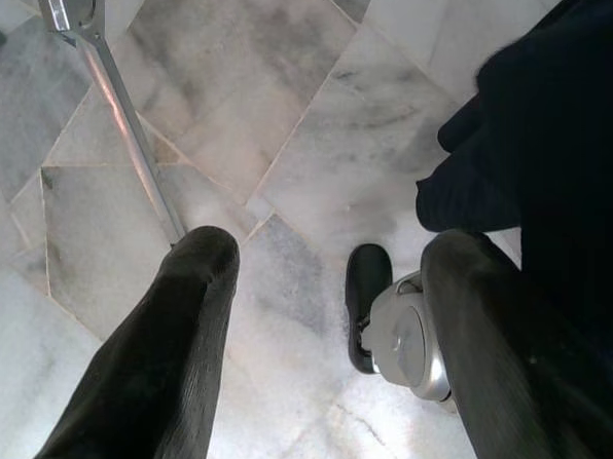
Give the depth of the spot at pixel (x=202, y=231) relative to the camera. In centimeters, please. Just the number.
9.8
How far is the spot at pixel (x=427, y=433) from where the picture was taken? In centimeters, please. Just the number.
60.6
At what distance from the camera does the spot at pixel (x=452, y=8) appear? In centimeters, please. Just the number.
63.1
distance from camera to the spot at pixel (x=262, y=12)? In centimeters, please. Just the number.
62.8
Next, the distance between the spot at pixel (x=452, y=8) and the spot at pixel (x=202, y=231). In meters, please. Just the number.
0.677
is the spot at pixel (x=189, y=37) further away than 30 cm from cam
yes
